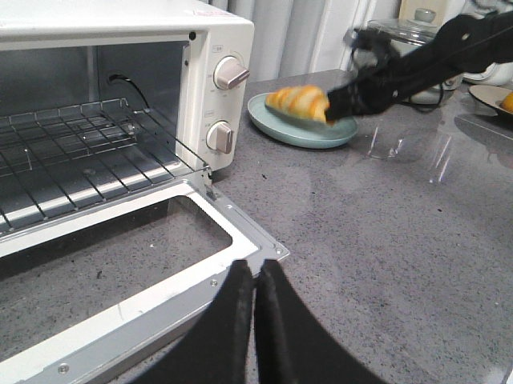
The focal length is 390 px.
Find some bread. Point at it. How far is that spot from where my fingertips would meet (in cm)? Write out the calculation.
Where the fingertips would meet: pixel (255, 288), depth ≈ 11.6 cm
Bread: pixel (305, 102), depth ≈ 66.4 cm
Forward = object depth - fingertip depth = 66.4 - 11.6 = 54.8 cm
Right of the fingertips ≈ 8.3 cm
Down from the fingertips ≈ -15.8 cm
Total distance = √(forward² + right² + down²) = √(54.8² + 8.3² + (-15.8)²) = 57.6 cm
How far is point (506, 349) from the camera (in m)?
0.360
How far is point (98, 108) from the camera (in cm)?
51.0
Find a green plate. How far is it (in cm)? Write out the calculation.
Location: (300, 132)
Opposite edges: (248, 110), (348, 139)
Apparent size = √((348 - 248)² + (139 - 110)²) = 104 px
True size ≈ 17.8 cm
Depth = focal length × true size / apparent size = 390 × 17.8 / 104 = 66.8 cm
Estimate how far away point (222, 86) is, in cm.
41.5
